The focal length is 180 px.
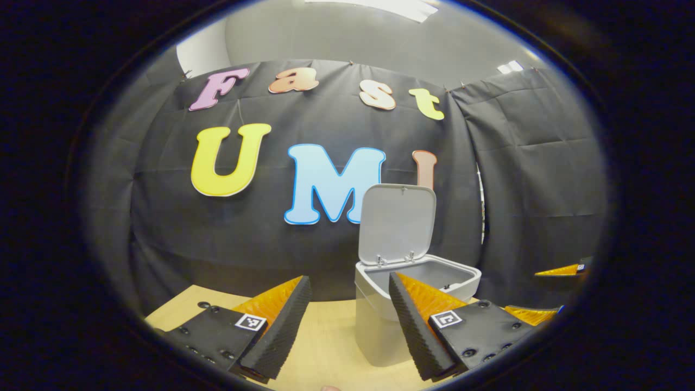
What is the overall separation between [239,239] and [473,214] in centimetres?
120.3

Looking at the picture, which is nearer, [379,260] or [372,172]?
[379,260]

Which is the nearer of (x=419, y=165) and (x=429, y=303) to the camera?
(x=429, y=303)

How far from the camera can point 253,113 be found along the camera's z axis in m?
0.58

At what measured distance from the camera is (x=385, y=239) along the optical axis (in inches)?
15.94

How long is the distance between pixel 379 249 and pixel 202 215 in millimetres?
640

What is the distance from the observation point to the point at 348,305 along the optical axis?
0.56 metres

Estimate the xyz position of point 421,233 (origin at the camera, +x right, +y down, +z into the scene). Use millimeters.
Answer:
(203, 101, 430)

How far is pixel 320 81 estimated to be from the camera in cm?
67.9

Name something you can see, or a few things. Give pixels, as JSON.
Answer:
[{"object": "ceiling light", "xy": [396, 7]}]

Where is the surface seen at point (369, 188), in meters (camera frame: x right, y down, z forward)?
(0.053, -0.031, 0.389)

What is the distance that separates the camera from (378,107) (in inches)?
29.66

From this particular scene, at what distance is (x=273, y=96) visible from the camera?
612 mm

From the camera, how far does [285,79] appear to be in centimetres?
63.5

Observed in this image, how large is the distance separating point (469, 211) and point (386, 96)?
0.88m

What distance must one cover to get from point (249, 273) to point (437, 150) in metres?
1.12

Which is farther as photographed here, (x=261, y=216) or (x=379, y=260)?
(x=261, y=216)

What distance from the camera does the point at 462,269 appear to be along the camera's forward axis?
10.55 inches
